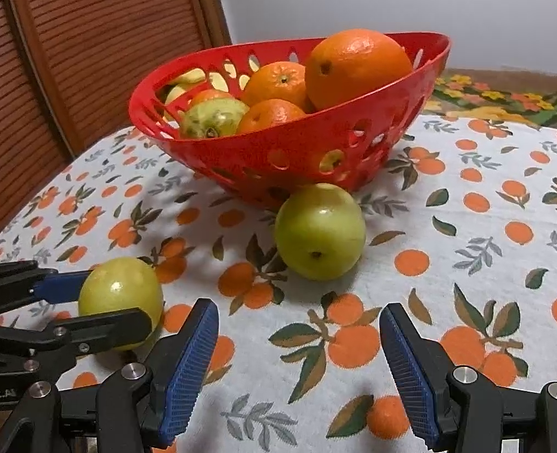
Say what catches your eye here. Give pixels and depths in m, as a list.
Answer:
- louvred wooden door [40,18]: 0.576 m
- fruit [121,289]: 0.169 m

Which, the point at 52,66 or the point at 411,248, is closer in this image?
the point at 411,248

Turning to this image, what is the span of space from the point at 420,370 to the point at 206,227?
0.204 m

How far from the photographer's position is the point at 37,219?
348mm

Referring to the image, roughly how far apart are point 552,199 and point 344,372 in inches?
7.88

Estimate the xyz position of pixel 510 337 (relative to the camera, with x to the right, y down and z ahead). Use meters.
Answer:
(0.116, 0.057, 0.134)

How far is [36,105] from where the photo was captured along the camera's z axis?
0.678m

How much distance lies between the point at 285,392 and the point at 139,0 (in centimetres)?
116.5

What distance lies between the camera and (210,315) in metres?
0.113

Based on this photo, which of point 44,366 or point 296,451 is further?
point 296,451

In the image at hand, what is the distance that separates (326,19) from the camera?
1.817 m

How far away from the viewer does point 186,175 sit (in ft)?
1.075

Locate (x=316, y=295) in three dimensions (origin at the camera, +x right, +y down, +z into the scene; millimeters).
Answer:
(21, 39, 187)

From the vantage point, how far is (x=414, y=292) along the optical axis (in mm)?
172

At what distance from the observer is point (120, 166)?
389 millimetres

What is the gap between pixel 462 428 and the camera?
5.5cm

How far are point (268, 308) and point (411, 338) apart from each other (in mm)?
107
